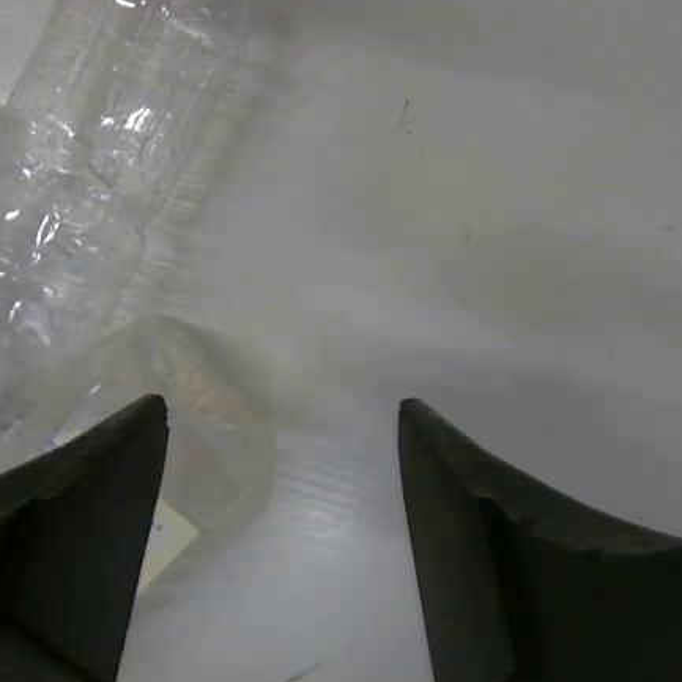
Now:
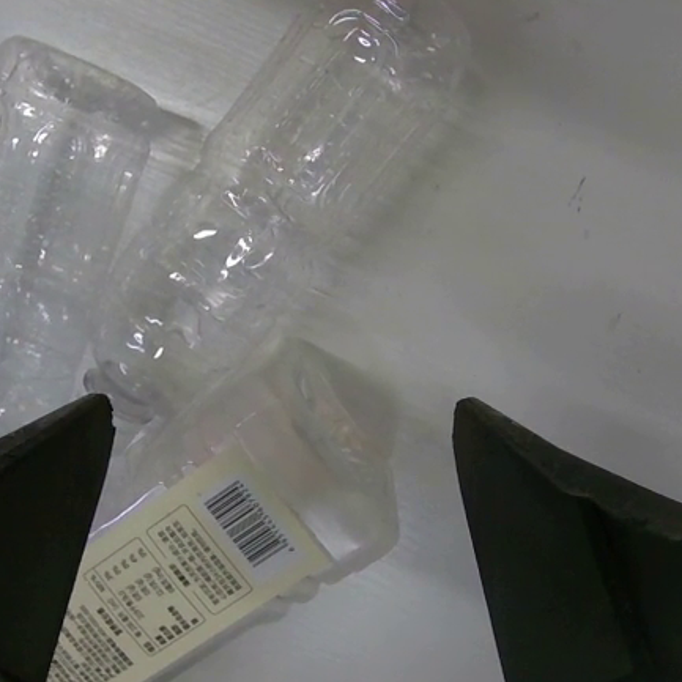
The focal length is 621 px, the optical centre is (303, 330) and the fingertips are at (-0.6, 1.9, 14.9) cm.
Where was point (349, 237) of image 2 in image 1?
[183, 200]
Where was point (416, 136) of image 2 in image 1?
[218, 80]
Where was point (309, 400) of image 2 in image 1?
[170, 375]
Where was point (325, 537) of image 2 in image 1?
[193, 508]
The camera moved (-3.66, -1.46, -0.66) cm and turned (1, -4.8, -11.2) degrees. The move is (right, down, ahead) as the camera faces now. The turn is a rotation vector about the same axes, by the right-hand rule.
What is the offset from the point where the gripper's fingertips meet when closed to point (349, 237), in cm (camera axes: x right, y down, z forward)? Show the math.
In image 1: (183, 200)
Lens distortion: small
With the camera's turn undone = (183, 200) rotated by (-1, 4.8, 11.2) degrees = (262, 197)
Shift in x = 262 - 349 = -87 px
Pixels from centre = 262 - 303 = -41 px
Depth = (focal length · move right - pixels from centre · move ahead) / shift = (621 · (-3.66) - (-41) · (-0.66)) / (-87) = (-2272.86 - 27.06) / (-87) = -2299.92 / (-87) = 26.4 cm
Right of the camera = (x - centre x) · depth / focal length = (349 - 303) · 26.4 / 621 = 2.0 cm
Down from the camera = (y - centre y) · depth / focal length = (237 - 330) · 26.4 / 621 = -4.0 cm
Offset = (right, down, depth) - fingertips = (2.0, -4.0, 26.4) - (-0.6, 1.9, 14.9) = (2.6, -5.9, 11.5) cm
If I closed now, would that point be between the fingertips? no
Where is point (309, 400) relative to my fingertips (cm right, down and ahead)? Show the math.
In image 1: (170, 375)
Lens distortion: small
With the camera's turn undone = (170, 375) rotated by (-1, 4.8, 11.2) degrees = (216, 364)
Shift in x = 216 - 309 = -93 px
Pixels from centre = 216 - 303 = -87 px
Depth = (focal length · move right - pixels from centre · move ahead) / shift = (621 · (-3.66) - (-87) · (-0.66)) / (-93) = (-2272.86 - 57.42) / (-93) = -2330.28 / (-93) = 25.1 cm
Right of the camera = (x - centre x) · depth / focal length = (309 - 303) · 25.1 / 621 = 0.2 cm
Down from the camera = (y - centre y) · depth / focal length = (400 - 330) · 25.1 / 621 = 2.8 cm
Offset = (right, down, depth) - fingertips = (0.2, 2.8, 25.1) - (-0.6, 1.9, 14.9) = (0.8, 0.9, 10.2) cm
If I closed now, would that point be between the fingertips? no
